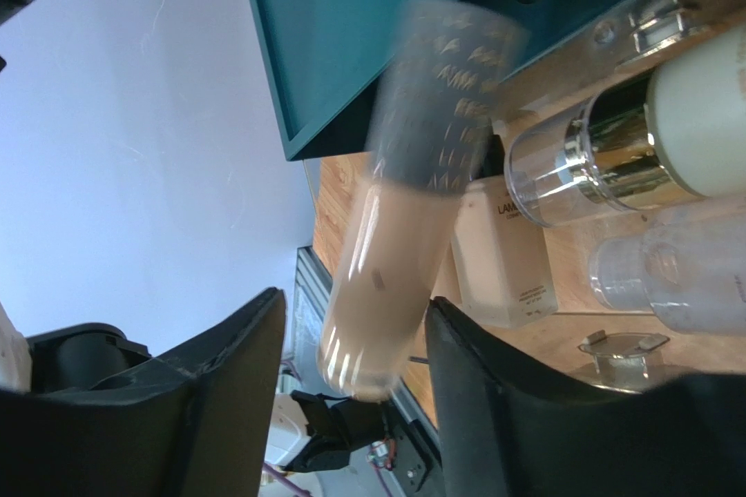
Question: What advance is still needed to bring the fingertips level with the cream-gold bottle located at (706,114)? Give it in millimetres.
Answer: 12 millimetres

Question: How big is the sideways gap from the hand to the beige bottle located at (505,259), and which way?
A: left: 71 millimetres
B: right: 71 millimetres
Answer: B

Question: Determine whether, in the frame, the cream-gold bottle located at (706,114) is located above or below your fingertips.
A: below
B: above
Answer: B

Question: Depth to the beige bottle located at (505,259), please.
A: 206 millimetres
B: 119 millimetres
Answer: A

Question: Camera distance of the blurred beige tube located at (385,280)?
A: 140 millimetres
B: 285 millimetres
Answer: A

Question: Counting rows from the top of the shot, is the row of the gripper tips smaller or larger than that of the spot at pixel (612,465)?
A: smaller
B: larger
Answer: A

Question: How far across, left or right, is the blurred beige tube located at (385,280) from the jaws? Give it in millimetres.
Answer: right: 11 millimetres

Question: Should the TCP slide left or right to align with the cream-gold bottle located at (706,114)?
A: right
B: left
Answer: A

